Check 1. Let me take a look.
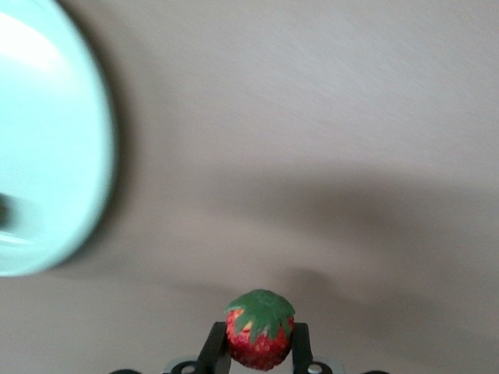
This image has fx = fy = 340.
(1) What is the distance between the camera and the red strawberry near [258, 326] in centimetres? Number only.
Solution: 14.1
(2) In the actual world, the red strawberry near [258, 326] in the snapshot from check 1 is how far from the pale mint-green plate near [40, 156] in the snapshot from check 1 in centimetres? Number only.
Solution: 19.4
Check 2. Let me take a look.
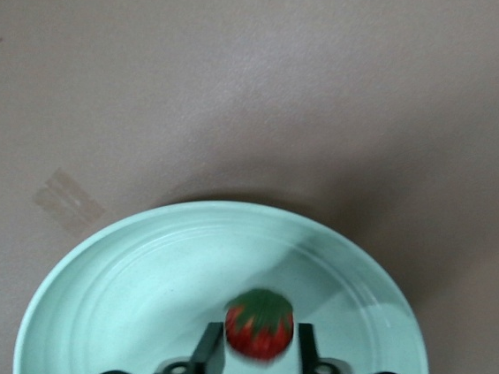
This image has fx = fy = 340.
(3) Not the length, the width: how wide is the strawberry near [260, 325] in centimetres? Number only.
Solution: 3.0
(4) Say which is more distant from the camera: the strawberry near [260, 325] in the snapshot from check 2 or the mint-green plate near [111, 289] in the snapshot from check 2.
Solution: mint-green plate
